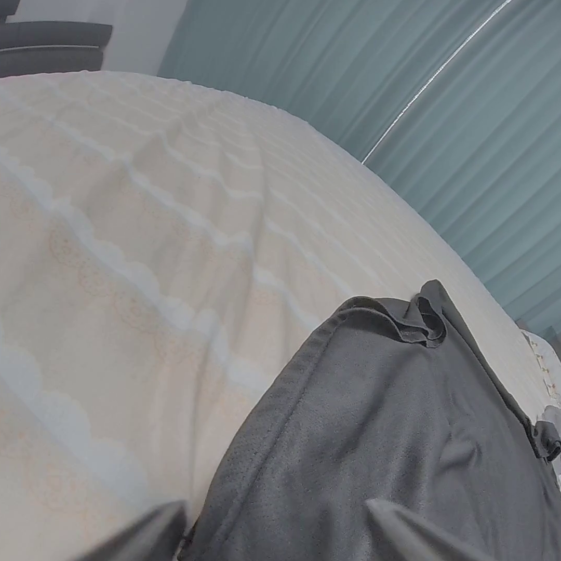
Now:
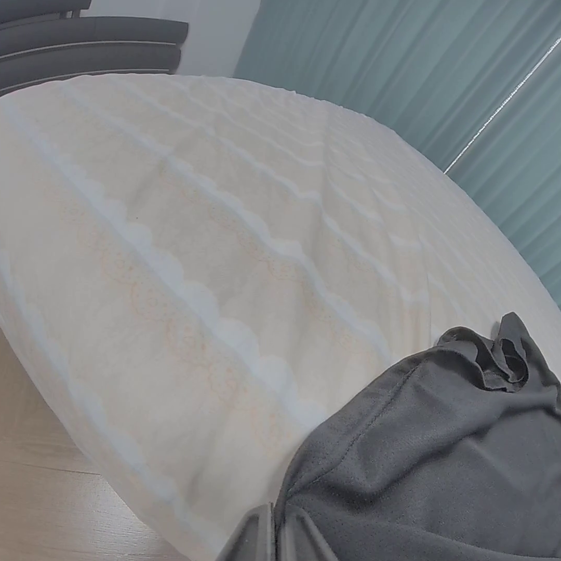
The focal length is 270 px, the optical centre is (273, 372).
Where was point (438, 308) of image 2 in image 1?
[271, 254]
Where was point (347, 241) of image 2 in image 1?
[151, 193]
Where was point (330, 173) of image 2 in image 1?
[174, 140]
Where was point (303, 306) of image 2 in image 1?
[48, 254]
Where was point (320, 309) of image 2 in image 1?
[68, 255]
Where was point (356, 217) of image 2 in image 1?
[181, 174]
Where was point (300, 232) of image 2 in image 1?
[86, 189]
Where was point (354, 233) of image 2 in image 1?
[167, 186]
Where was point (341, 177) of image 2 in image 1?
[186, 144]
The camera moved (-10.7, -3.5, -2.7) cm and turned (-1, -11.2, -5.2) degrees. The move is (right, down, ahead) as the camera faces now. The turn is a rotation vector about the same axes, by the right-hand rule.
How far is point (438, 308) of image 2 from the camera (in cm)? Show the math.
Same point in image 1: (271, 254)
Lens distortion: too large to triangulate
Estimated depth ≈ 22.4 cm
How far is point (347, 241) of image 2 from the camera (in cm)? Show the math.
Same point in image 1: (151, 193)
Lens distortion: too large to triangulate
Estimated depth ≈ 20.8 cm
